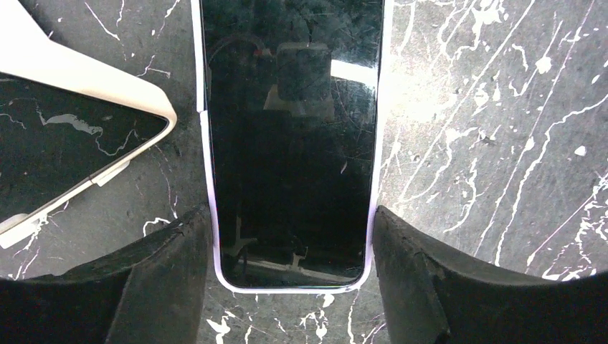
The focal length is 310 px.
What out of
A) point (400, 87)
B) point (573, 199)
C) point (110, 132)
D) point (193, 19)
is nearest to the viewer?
point (110, 132)

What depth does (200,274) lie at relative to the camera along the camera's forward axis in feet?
0.39

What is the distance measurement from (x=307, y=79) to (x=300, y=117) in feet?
0.05

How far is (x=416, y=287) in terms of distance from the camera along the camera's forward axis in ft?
0.30

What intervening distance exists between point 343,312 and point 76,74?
162mm

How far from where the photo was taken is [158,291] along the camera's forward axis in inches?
3.31

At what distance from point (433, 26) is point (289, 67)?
65 mm

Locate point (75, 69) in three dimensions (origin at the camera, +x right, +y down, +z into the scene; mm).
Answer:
(-49, -23, 67)

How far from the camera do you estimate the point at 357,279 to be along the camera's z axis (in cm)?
14.9

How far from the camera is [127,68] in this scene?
0.426 feet

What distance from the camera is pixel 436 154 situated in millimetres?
147

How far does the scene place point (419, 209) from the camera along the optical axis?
15.6 centimetres

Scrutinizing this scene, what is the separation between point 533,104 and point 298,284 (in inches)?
5.46

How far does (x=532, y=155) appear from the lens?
0.491 ft

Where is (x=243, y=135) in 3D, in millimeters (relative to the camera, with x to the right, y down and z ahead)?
(-23, -16, 128)

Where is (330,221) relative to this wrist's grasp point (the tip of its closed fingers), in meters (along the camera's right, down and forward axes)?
(0.017, 0.003, -0.009)

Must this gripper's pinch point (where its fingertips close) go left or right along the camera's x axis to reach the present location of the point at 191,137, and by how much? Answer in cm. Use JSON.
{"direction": "left", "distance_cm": 4.6}

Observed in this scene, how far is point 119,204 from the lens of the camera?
0.15 meters

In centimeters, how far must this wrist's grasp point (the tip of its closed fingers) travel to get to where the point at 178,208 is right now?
5.5

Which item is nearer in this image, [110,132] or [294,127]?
[110,132]

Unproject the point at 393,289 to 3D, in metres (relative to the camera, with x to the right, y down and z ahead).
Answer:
(0.034, 0.042, 0.112)

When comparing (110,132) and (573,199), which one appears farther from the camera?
(573,199)

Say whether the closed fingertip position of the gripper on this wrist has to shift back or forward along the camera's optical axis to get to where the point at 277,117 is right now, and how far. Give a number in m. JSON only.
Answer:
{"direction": "back", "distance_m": 0.023}

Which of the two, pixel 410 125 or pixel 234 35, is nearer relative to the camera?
pixel 234 35

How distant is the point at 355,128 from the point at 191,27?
7.9 cm

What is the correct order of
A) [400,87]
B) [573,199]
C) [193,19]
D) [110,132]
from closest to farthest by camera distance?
[110,132]
[193,19]
[400,87]
[573,199]
